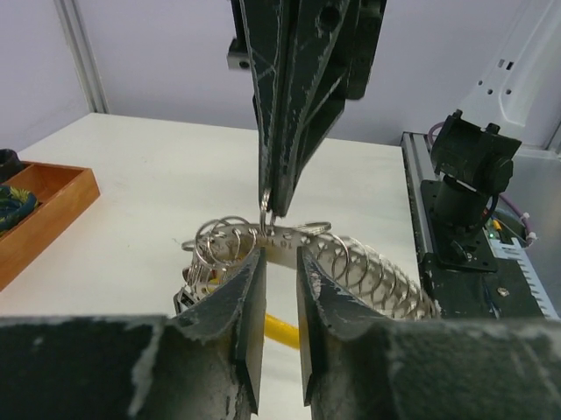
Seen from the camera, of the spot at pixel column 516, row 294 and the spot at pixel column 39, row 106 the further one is the spot at pixel column 39, row 106.
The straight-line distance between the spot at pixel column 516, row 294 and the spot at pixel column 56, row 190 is 24.8 inches.
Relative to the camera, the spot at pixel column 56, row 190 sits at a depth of 20.1 inches.
